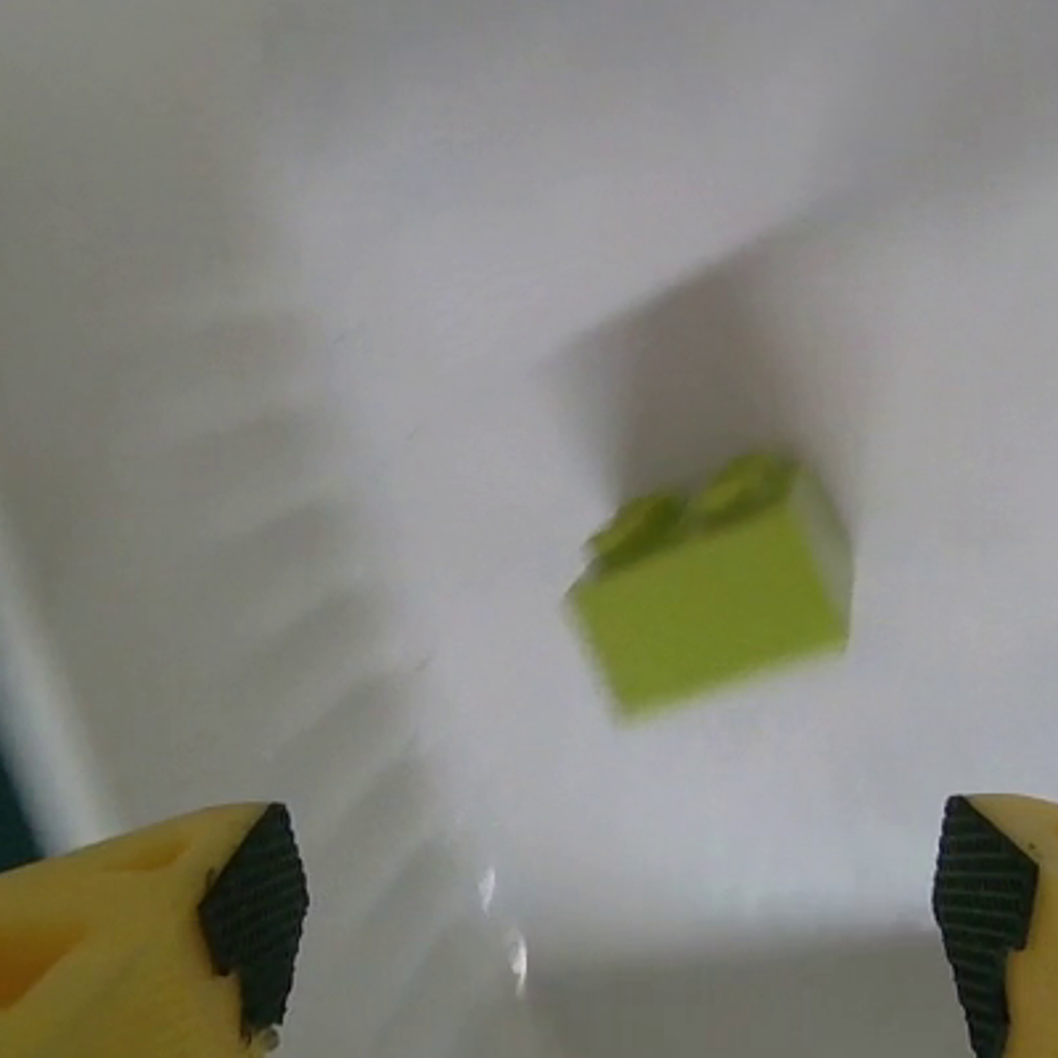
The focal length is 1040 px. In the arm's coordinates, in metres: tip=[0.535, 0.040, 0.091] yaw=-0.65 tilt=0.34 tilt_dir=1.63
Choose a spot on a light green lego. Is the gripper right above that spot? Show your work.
Light green lego: pixel (720, 585)
Going straight down, the gripper lands at: (685, 684)
Offset right in the picture ≈ 0.004 m
Offset up in the picture ≈ 0.013 m
Picture right, in the arm's axes = (cos(yaw), sin(yaw)) = (cos(-0.65), sin(-0.65)) = (0.796, -0.605)
Picture up, in the arm's axes = (-sin(yaw), cos(yaw)) = (0.605, 0.796)
Move = offset right * picture right + offset up * picture up = 0.004 * (0.796, -0.605) + 0.013 * (0.605, 0.796) = (0.011, 0.008) m
Target = tip + move = (0.535, 0.040) + (0.011, 0.008) = (0.546, 0.048) m
Distance to move = sqrt(0.011^2 + 0.008^2) = 0.014 m
Lined up (within 0.02 m)? 0.014 < 0.02, so yes
